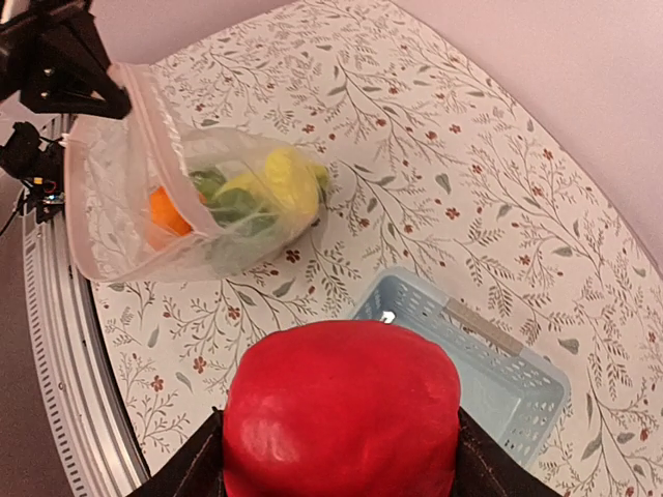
<question>Estimate depth: the spot at pixel [509, 83]. [millimeters]</question>
<answer>492</answer>
<question>distance from camera to the spot at pixel [343, 119], in millimeters?</question>
<answer>493</answer>
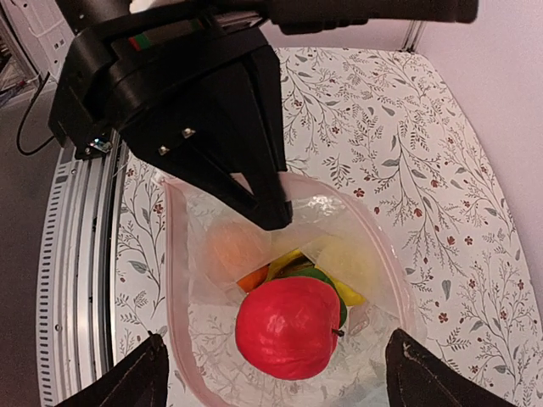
<question>Estimate depth: the spot at pixel [309, 203]. [millimeters]</question>
<answer>129</answer>
<question>distance from camera to the spot at pixel [460, 43], in millimeters?</question>
<answer>497</answer>
